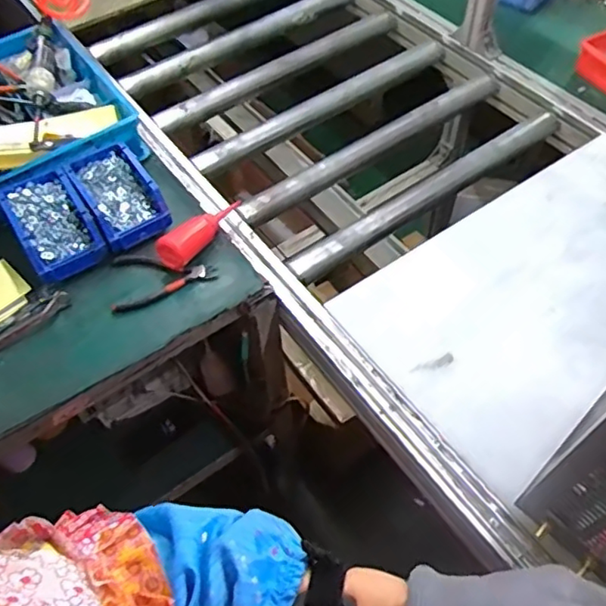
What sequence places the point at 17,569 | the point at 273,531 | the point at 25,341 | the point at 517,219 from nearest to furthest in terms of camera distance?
the point at 17,569 → the point at 273,531 → the point at 25,341 → the point at 517,219

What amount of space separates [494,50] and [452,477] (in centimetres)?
85.6

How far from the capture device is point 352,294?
84.7 cm

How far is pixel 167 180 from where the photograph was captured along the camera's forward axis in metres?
1.00

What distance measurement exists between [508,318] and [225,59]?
2.737 feet

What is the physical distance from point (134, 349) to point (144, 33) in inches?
32.06

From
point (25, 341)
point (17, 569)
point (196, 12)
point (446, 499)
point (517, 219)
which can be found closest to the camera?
point (17, 569)

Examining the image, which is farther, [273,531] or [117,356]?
[117,356]

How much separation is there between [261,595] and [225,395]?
868 mm

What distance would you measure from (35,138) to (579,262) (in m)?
0.83

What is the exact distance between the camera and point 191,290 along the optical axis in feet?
2.74

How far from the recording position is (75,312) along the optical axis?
0.82 metres

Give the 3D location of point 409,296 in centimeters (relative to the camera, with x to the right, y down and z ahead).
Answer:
(14.9, -0.8, 83.5)

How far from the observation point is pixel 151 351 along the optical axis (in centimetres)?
77.7

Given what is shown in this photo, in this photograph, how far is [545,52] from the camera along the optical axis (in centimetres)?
115.8

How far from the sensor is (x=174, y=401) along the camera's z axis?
3.977 ft

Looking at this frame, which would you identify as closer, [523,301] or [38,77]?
[523,301]

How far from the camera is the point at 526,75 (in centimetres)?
114.0

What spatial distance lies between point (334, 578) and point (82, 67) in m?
0.94

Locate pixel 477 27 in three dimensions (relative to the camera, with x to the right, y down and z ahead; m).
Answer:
(0.329, -0.518, 1.123)

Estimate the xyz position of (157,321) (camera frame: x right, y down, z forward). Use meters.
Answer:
(-0.196, 0.026, 0.802)

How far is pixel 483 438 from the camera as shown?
73.4cm

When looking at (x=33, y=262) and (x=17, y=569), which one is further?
(x=33, y=262)
